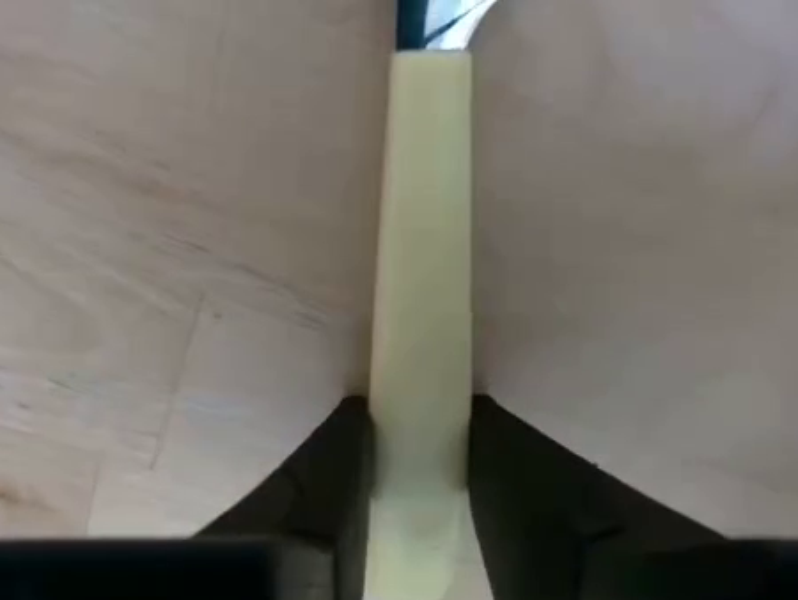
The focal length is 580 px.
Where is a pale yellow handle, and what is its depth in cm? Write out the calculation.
Location: (422, 313)
Edges: (375, 328), (471, 329)
Size in pixels = √((471 − 375)² + (329 − 328)²) = 96 px
Real size ≈ 1.4 cm
Distance = focal length × real size / size in pixels = 580 × 1.4 / 96 = 8.5 cm
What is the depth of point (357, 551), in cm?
7.8
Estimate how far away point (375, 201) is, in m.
0.076
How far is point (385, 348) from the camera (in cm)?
8.6
